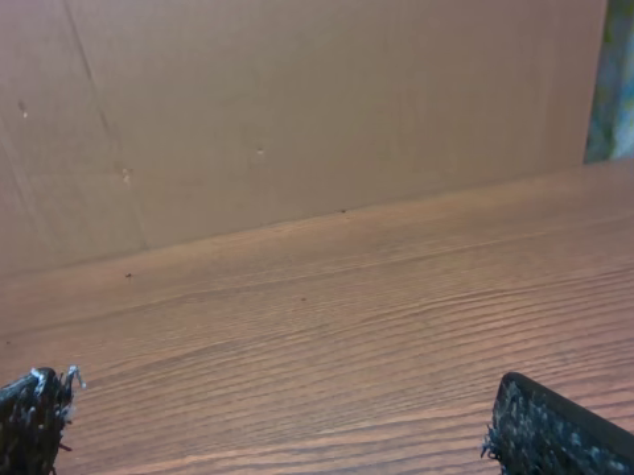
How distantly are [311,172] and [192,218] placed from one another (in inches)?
7.34

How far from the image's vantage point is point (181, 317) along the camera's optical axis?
1.490 ft

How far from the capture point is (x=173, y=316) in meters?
0.459

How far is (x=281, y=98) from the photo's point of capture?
0.569 meters

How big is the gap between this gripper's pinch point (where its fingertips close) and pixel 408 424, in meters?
0.237

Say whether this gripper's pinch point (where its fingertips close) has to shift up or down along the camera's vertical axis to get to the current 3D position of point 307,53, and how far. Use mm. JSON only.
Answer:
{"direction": "up", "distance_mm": 272}

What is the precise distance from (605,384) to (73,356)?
0.461 m

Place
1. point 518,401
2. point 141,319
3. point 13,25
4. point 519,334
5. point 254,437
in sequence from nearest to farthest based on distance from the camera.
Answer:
1. point 518,401
2. point 254,437
3. point 519,334
4. point 141,319
5. point 13,25

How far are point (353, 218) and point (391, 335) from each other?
25.9 centimetres

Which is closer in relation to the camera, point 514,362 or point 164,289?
point 514,362

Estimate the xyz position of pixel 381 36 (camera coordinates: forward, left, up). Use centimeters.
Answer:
(55.3, -8.1, 25.8)

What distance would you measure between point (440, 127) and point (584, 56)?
0.683 feet

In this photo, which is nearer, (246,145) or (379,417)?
(379,417)

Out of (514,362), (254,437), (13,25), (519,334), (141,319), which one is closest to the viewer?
(254,437)

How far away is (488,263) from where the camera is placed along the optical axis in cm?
46.5

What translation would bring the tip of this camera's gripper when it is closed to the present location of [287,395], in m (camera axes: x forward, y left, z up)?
(0.243, 0.017, -0.090)

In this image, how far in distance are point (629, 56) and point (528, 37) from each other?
0.150 m

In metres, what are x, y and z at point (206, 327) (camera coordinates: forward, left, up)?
(0.430, 0.113, -0.092)

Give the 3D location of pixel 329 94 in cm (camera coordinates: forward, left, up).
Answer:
(57.4, -1.6, 19.2)

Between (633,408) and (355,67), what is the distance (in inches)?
18.07

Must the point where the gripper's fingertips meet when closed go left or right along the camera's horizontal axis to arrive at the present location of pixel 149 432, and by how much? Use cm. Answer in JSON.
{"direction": "left", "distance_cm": 12.3}

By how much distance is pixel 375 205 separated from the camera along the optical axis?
64.2cm

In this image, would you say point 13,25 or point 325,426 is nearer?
point 325,426

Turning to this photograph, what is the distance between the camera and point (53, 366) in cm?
41.0

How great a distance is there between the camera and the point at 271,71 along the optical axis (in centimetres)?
55.3

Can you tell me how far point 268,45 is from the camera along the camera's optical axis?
53.9 cm

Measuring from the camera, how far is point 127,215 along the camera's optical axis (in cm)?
60.5
